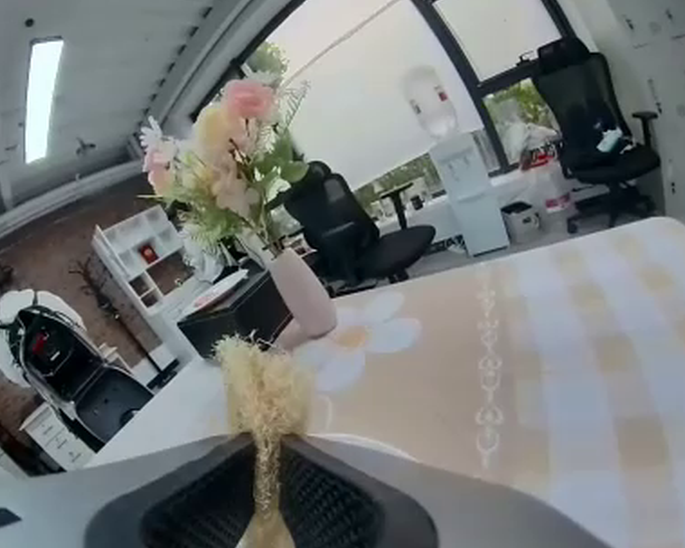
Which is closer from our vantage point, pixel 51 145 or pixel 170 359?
pixel 51 145

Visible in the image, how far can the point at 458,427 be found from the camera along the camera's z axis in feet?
0.557

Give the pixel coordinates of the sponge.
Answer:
(261,396)

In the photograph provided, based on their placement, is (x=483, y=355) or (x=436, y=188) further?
(x=436, y=188)

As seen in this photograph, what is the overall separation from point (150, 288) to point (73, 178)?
163.2 cm

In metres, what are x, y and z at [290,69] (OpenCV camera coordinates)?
(-0.387, -1.912, 2.231)

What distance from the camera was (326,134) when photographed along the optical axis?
243.5cm

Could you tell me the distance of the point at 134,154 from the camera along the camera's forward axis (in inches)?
105.54

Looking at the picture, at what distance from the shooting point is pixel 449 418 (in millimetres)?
180

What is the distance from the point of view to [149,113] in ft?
7.991

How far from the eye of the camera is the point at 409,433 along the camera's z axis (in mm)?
182

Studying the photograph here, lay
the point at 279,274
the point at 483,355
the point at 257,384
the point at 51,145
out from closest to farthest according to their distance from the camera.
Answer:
1. the point at 257,384
2. the point at 483,355
3. the point at 279,274
4. the point at 51,145

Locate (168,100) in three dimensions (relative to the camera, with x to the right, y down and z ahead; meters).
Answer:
(-1.722, -1.934, 2.291)

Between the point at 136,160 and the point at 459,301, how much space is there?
12.696ft

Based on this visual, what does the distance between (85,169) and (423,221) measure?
359.8cm

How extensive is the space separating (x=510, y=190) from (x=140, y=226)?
3.603 m

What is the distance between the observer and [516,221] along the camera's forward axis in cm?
173.3

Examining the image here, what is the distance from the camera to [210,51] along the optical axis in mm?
2032
